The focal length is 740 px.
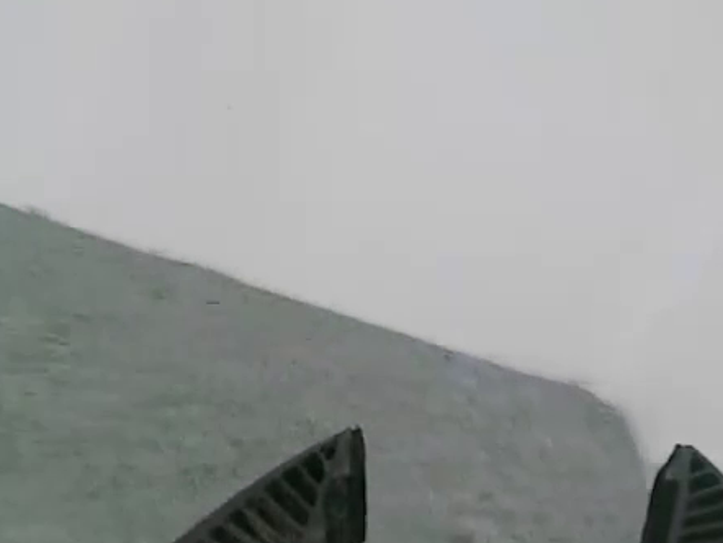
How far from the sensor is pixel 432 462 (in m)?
0.53

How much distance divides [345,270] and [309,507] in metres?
0.53

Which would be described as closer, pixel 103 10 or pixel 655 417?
pixel 103 10

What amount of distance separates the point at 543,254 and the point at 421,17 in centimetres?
24.7

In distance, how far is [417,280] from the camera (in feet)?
2.16

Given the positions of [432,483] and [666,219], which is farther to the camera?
[666,219]

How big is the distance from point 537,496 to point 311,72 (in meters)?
0.36

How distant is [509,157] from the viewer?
60.2 cm

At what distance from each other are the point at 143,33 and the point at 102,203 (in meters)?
0.13

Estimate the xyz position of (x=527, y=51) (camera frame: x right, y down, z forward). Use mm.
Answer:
(124, -165, 553)

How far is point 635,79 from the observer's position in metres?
0.58

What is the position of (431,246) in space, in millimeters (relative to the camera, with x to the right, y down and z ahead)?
(60, -22, 640)

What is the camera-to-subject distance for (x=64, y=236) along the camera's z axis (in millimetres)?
556

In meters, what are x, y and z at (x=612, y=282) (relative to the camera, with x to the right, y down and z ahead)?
(0.243, 0.010, 0.698)

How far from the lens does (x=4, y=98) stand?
1.711ft

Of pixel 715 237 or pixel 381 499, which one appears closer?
pixel 381 499

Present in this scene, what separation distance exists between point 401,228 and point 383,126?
0.09m

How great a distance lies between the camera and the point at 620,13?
1.790 feet

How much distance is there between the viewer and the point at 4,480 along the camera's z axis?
36.5 cm

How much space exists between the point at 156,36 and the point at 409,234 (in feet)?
0.80

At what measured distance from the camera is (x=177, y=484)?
408 millimetres
